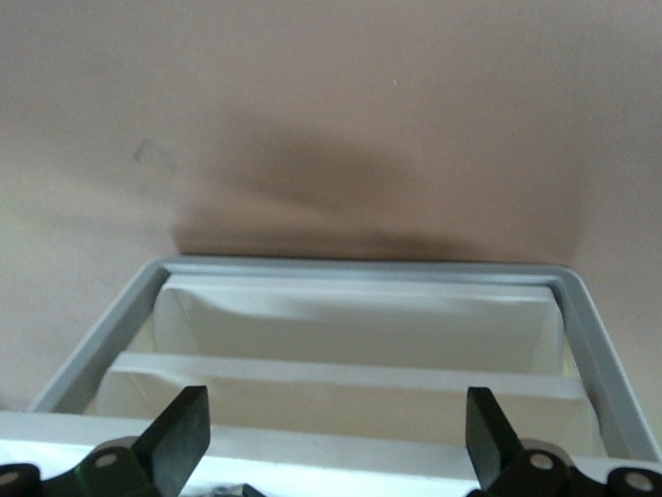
In 3D, how far are the fingertips from the white divider at (337, 321)? I need it in cm. Return JSON.
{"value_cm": 13.5}
